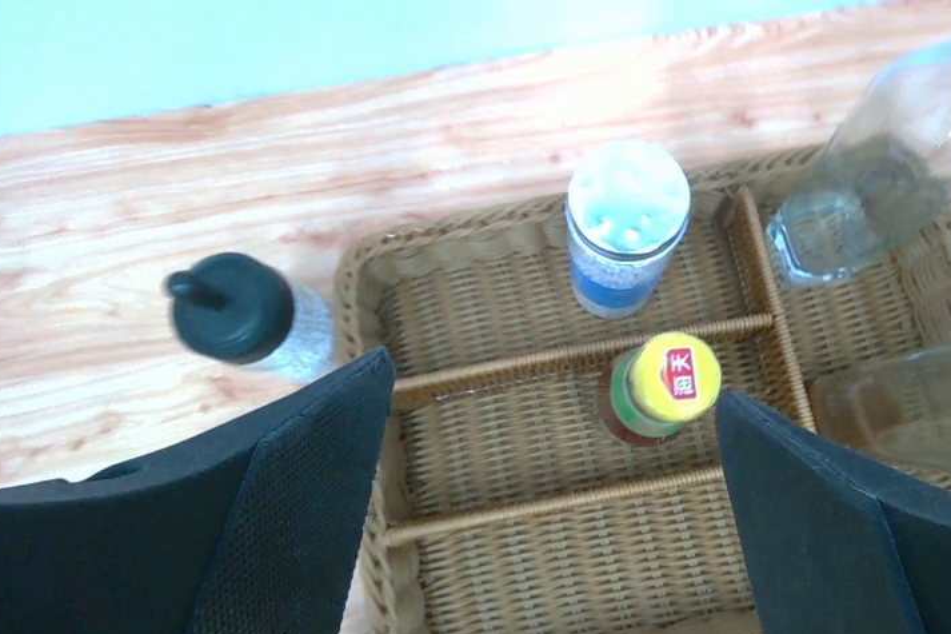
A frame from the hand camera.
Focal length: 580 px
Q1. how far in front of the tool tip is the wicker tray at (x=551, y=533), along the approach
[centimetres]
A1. 5.7

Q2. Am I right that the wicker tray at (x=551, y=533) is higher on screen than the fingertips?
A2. no

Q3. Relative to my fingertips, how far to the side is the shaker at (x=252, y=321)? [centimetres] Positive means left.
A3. 17.0

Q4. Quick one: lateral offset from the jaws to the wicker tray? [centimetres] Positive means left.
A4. 0.3

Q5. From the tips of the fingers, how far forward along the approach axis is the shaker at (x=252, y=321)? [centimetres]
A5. 12.2

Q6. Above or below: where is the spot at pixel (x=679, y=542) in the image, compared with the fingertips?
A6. below

